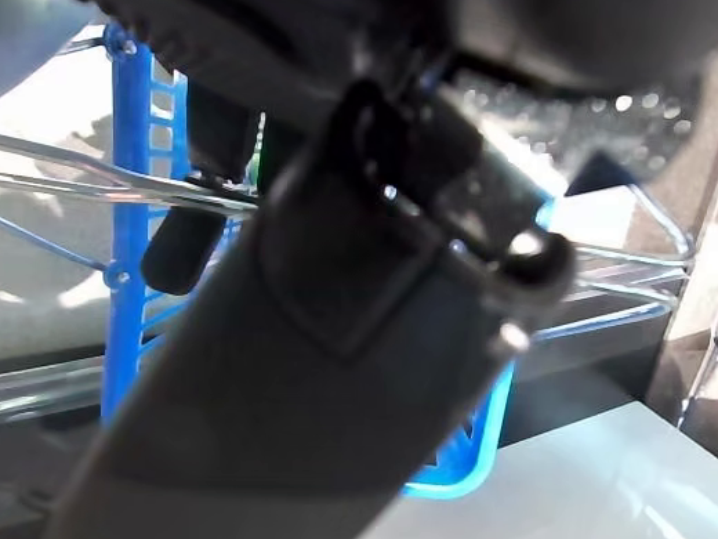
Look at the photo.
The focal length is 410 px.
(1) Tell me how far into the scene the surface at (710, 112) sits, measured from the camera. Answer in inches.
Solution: approximately 26.7 in
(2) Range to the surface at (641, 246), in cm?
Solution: approximately 82.5 cm
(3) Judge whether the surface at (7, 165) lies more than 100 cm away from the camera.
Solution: no
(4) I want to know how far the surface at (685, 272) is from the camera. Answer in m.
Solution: approximately 0.741 m
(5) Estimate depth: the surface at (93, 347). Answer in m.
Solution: approximately 0.553 m
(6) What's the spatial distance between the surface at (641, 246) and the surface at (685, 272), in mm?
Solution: approximately 103 mm
